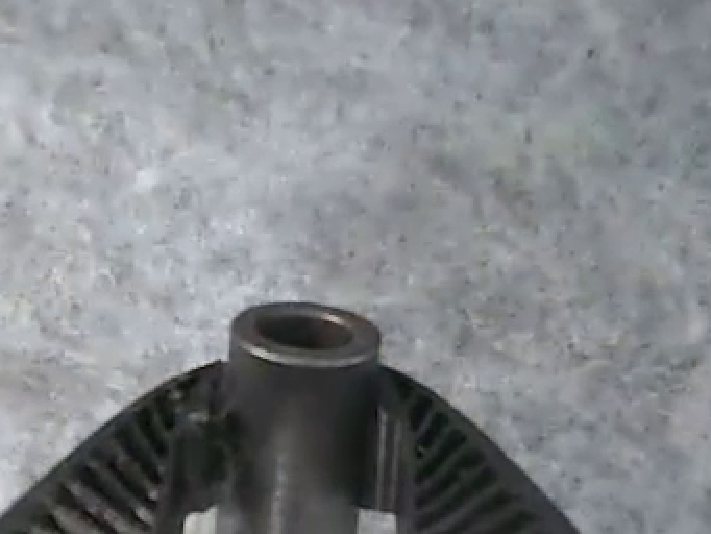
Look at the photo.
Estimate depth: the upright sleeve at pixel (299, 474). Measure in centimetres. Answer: 11.5 cm
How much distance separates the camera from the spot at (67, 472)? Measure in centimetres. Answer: 10.3 cm
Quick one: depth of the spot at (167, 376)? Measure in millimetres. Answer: 149 mm
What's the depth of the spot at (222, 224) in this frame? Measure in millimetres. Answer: 145 mm
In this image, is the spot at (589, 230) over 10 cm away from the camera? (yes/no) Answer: yes
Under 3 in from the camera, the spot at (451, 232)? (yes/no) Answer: no
